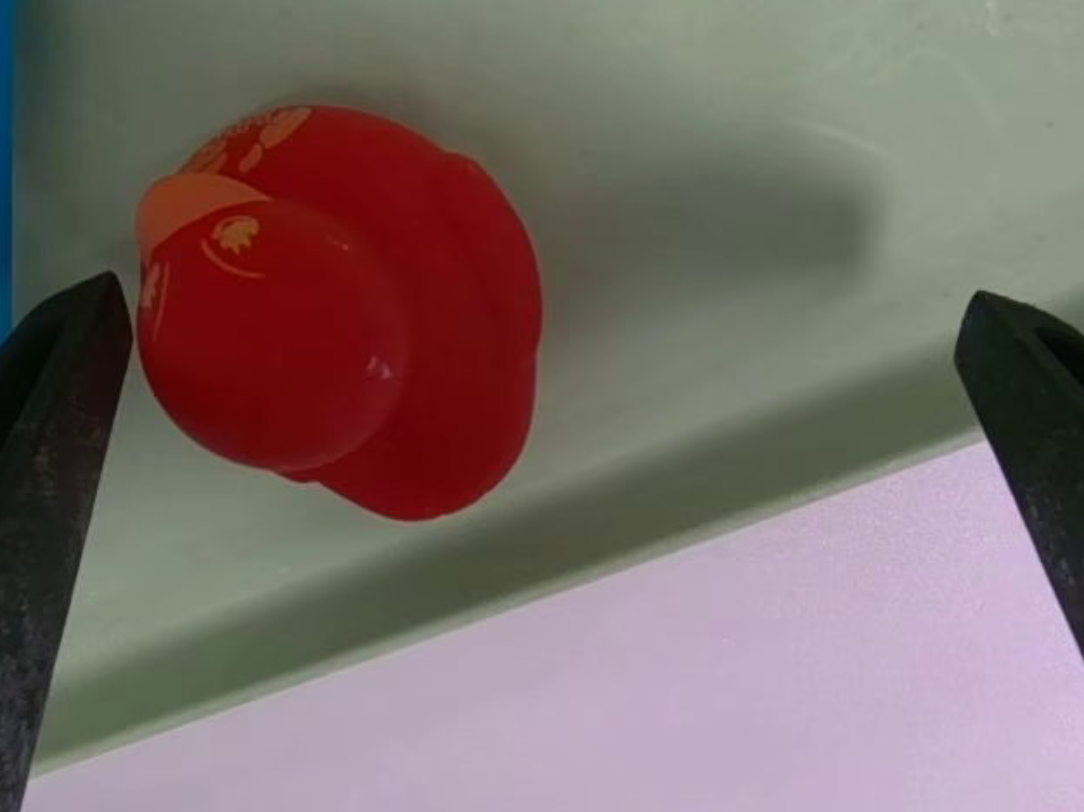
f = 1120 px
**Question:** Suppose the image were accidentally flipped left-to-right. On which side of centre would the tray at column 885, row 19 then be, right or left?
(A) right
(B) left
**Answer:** B

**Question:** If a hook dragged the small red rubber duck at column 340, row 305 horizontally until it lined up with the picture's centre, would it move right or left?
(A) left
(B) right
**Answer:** B

